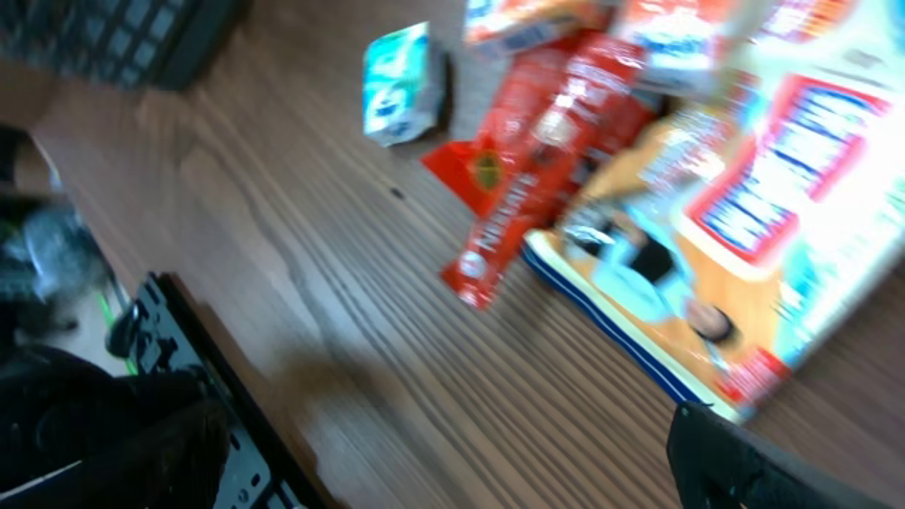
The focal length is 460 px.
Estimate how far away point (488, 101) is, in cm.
31.6
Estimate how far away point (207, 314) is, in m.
0.420
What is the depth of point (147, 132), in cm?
50.0
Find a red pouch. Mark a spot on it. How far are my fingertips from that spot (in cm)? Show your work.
Where the fingertips would meet: pixel (447, 421), depth ≈ 9.5 cm
Red pouch: pixel (604, 64), depth ≈ 22.3 cm
Ahead = object depth − fingertip depth = 22.3 − 9.5 = 12.8 cm
Right of the fingertips ≈ 7.7 cm
Down from the fingertips ≈ -12.7 cm
Distance = √(ahead² + right² + down²) = √(12.8² + 7.7² + (-12.7)²) = 19.6 cm
